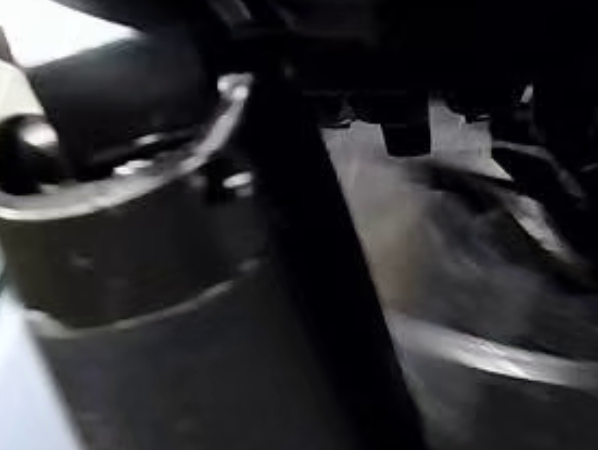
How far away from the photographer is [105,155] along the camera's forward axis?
0.061 meters

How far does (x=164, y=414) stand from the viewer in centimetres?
5.9

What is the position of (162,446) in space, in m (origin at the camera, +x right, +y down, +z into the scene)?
(-0.012, 0.020, 0.060)

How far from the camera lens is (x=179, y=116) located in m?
0.059

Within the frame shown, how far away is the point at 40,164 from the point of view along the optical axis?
6.2 cm

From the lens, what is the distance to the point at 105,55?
5.9 centimetres

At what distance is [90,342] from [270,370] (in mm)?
15

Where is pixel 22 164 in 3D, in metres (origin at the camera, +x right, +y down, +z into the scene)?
(-0.024, -0.005, 0.062)

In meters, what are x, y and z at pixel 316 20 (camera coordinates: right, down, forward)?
(0.002, -0.019, 0.061)

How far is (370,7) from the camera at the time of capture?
2.29 inches

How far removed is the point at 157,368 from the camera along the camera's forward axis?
0.058m

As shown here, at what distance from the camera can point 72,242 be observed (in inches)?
2.19

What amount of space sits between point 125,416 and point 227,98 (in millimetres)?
29

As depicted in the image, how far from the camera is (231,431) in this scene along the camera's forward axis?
0.193ft

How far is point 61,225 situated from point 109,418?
17 millimetres

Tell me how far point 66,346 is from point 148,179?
0.053 feet
